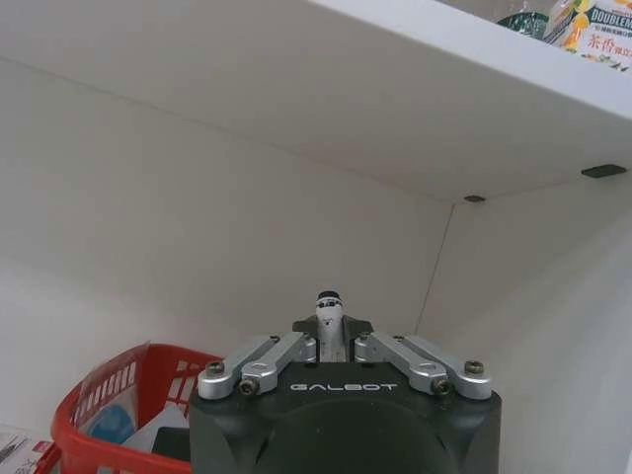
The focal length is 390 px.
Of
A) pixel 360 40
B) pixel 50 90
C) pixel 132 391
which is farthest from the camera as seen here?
pixel 50 90

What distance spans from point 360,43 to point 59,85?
12.95 inches

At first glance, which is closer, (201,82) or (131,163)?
(201,82)

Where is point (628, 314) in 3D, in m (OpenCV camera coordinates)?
(0.144, 0.034, 0.174)

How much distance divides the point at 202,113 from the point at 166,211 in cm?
10.0

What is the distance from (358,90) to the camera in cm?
20.3

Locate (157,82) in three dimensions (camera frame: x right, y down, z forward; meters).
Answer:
(-0.115, -0.118, 0.287)

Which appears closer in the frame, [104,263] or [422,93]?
[422,93]

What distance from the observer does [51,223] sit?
0.357m

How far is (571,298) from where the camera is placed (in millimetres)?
209

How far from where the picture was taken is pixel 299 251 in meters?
0.379

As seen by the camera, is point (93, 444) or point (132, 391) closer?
point (93, 444)

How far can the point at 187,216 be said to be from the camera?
36.9 centimetres

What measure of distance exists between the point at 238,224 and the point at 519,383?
26.3cm

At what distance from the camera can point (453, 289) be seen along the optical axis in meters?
0.341

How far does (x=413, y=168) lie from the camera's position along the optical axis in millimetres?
310

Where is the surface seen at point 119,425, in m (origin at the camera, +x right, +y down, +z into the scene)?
(-0.147, 0.142, 0.293)

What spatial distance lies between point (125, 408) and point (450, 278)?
29.6 centimetres

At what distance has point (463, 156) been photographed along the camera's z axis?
250mm

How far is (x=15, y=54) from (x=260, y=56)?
0.273 m

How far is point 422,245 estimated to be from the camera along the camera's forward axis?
39.0 centimetres

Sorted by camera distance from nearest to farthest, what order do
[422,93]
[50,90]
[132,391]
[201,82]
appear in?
[422,93]
[201,82]
[132,391]
[50,90]

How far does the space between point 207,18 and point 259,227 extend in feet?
0.716
